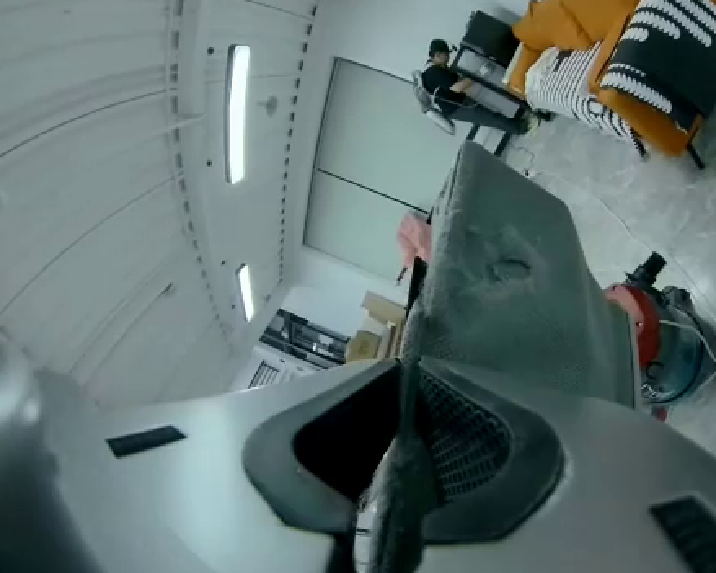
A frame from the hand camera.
Prompt: From this vantage point, how far off is the spot at pixel <251, 230>? In meters, please. Tell me briefly.
Response: 3.65m or so.

Prompt: From this vantage point, how far off is the spot at pixel <450, 108>? In meters, please. Tell me briefly.
Response: 1.99m or so.

Prompt: From this vantage point, how far off is the spot at pixel <450, 152>? In meters, please. Tell me briefly.
Response: 2.99m or so.

Prompt: From this vantage point, how far off is the spot at pixel <225, 209>? In meters, please. Tell me briefly.
Response: 2.82m or so.

Prompt: From this vantage point, how far off is the spot at pixel <477, 17>? In meters, please. Tell me briefly.
Response: 1.24m or so.

Prompt: From this vantage point, how far off is the spot at pixel <586, 64>? In meters, please. Tell me briefly.
Response: 0.58m or so.

Prompt: For this image, is the spot at pixel <428, 214> less than 7m away from the camera? Answer yes or no.
Response: yes

Prompt: Give an estimate of the distance between the spot at pixel <428, 214> and the spot at pixel <450, 152>. In meters, please. Tell me briefly.
Response: Straight line: 1.09m.

